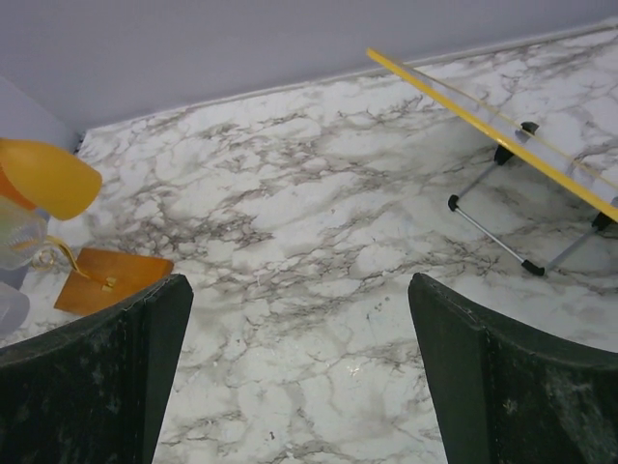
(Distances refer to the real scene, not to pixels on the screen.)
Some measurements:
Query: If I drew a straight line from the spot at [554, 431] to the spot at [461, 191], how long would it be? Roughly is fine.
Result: The direct distance between the spot at [554, 431] and the spot at [461, 191] works out to 527 millimetres.
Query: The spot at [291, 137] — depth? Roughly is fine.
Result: From the viewpoint of this photo, the spot at [291, 137] is 699 millimetres away.
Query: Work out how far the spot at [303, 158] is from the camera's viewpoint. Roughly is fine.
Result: The picture puts the spot at [303, 158] at a depth of 668 millimetres.
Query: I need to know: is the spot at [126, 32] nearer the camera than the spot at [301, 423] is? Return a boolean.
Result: false
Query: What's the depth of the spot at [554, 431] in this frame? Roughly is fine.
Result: Relative to the camera, the spot at [554, 431] sits at a depth of 60 millimetres.
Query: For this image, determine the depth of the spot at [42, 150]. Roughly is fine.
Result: The camera sees the spot at [42, 150] at a depth of 461 millimetres.
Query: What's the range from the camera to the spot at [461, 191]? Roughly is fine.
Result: Relative to the camera, the spot at [461, 191] sits at a depth of 548 millimetres.
